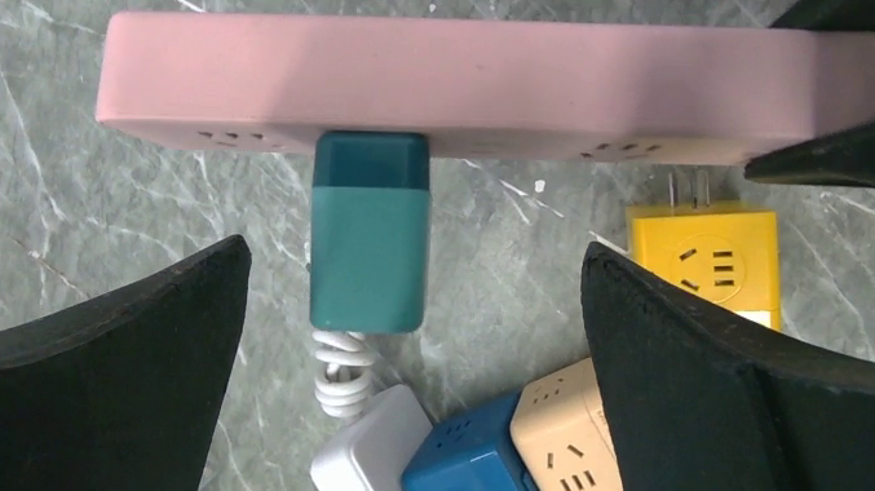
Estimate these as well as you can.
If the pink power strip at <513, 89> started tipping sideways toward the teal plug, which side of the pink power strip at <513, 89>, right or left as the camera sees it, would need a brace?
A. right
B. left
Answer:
B.
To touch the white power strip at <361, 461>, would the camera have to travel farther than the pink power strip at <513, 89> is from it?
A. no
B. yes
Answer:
B.
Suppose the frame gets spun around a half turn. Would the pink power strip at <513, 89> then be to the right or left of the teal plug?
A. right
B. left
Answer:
B.
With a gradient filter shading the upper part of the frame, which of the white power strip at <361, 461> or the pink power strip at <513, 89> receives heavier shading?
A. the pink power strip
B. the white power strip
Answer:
A.
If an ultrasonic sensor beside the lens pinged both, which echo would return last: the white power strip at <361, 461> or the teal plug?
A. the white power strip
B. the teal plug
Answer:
A.
